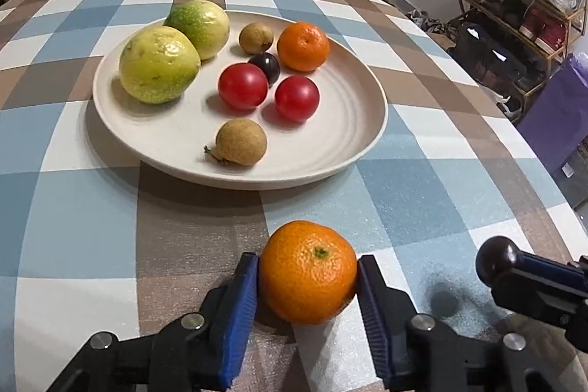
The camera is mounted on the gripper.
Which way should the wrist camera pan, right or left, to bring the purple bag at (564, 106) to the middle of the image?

Right.

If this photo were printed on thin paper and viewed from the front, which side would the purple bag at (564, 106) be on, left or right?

Right.

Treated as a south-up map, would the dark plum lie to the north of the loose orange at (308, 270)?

No.

